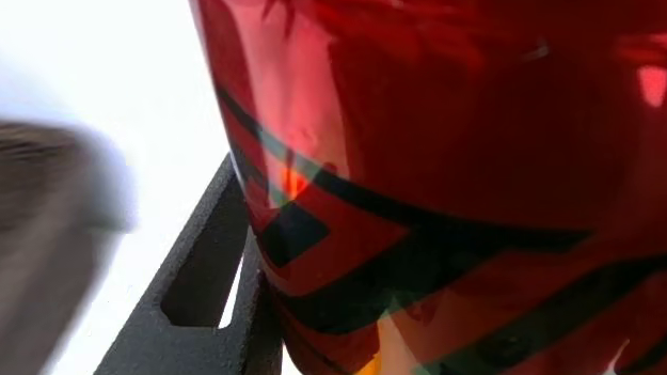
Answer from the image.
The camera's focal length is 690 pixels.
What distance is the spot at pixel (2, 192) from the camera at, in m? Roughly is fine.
0.52 m
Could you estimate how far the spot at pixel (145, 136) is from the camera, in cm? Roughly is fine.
44 cm
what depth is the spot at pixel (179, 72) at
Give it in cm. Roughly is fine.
38 cm
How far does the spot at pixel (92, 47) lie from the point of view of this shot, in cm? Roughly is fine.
40 cm
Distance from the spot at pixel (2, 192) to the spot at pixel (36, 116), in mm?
79 mm
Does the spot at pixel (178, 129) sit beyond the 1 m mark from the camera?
no
